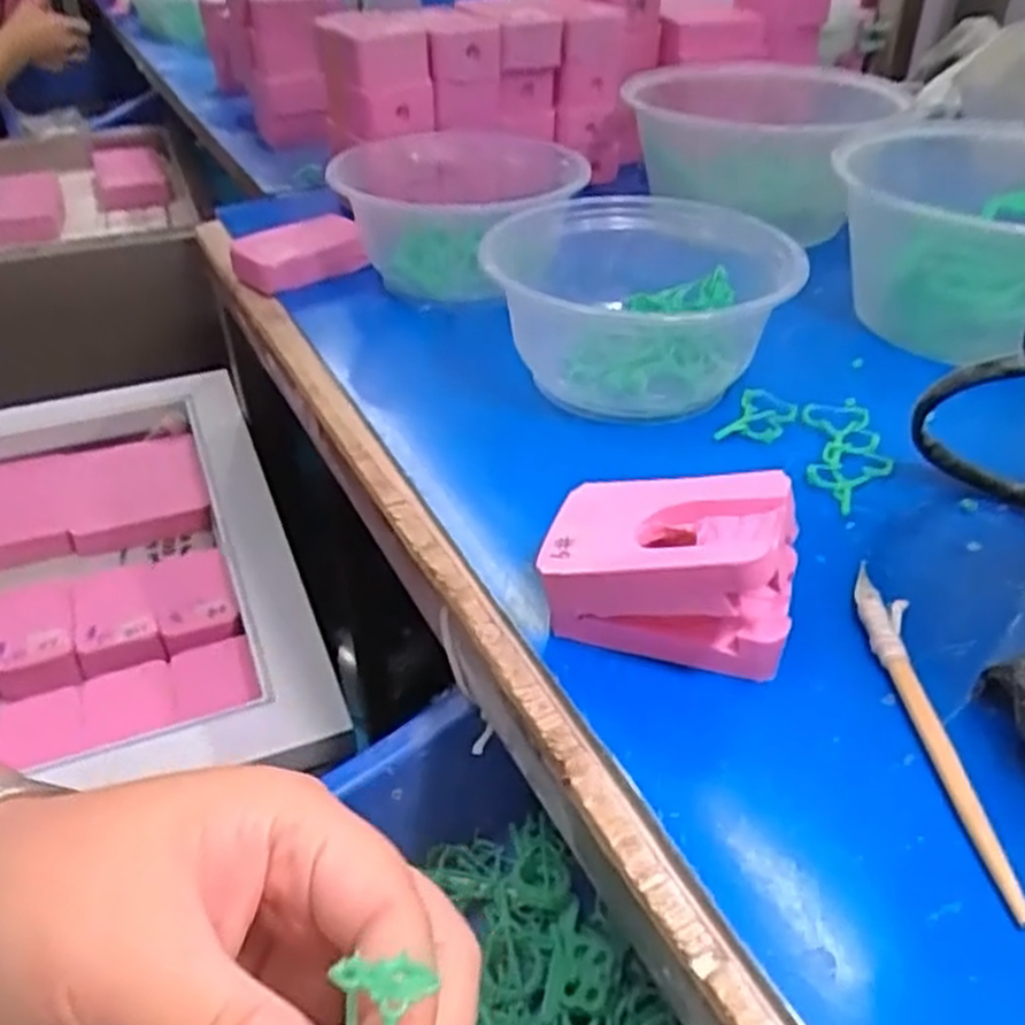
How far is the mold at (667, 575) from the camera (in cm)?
27.7
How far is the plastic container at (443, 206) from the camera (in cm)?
49.7
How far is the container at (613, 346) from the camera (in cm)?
40.3
